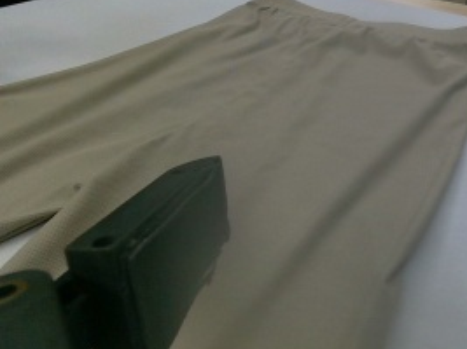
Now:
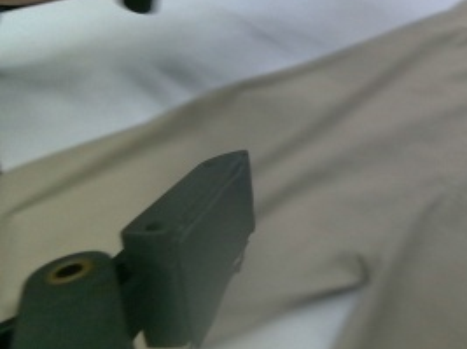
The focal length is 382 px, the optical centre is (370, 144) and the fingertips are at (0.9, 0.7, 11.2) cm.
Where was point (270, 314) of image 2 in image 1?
out of view
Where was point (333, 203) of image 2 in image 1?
[66, 157]
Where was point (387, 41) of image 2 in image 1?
[159, 44]
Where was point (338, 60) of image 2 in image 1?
[107, 63]
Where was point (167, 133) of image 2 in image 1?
out of view
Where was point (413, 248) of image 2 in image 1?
[132, 172]
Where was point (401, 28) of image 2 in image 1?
[176, 33]
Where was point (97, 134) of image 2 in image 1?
out of view
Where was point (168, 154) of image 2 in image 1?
out of view
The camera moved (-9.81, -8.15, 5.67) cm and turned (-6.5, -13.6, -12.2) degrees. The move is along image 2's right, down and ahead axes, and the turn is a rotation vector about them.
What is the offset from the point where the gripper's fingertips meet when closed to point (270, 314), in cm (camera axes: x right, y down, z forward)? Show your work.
In image 1: out of view, so can't triangulate
Depth: about 16.4 cm
Right of the camera = (x - centre x) * depth / focal length = (270 - 370) * 16.4 / 382 = -4.3 cm
Down from the camera = (y - centre y) * depth / focal length = (314 - 144) * 16.4 / 382 = 7.3 cm
Offset = (right, down, depth) - fingertips = (-4.3, 7.3, 16.4) - (0.9, 0.7, 11.2) = (-5.2, 6.6, 5.2) cm
Between the fingers? no
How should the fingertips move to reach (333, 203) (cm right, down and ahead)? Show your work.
In image 1: (66, 157)
Lens distortion: small
Without the rotation = (66, 157) rotated by (6.5, 13.6, 12.2) degrees = (197, 67)
Disparity in x = 197 - 333 = -136 px
Pixels from centre = 197 - 370 = -173 px
Depth = (focal length * move right - pixels from centre * move ahead) / disparity = (382 * (-9.81) - (-173) * 5.67) / (-136) = (-3747.42 - (-980.91)) / (-136) = -2766.51 / (-136) = 20.3 cm
Right of the camera = (x - centre x) * depth / focal length = (333 - 370) * 20.3 / 382 = -2.0 cm
Down from the camera = (y - centre y) * depth / focal length = (203 - 144) * 20.3 / 382 = 3.1 cm
Offset = (right, down, depth) - fingertips = (-2.0, 3.1, 20.3) - (0.9, 0.7, 11.2) = (-2.9, 2.4, 9.1) cm
Between the fingers? no
